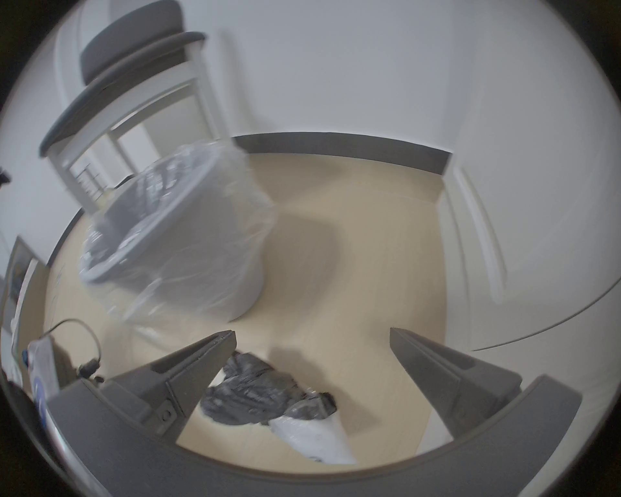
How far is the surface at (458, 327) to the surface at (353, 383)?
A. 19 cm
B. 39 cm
A. 19 cm
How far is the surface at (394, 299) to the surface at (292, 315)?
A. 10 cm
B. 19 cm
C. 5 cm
B. 19 cm
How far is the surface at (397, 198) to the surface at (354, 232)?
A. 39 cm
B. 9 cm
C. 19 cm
C. 19 cm
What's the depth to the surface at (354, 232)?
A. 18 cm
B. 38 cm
B. 38 cm
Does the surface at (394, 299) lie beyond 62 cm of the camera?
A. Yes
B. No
B. No
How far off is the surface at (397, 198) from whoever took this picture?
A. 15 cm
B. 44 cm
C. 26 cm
B. 44 cm
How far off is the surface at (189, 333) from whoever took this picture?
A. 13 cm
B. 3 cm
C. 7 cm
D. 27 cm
D. 27 cm
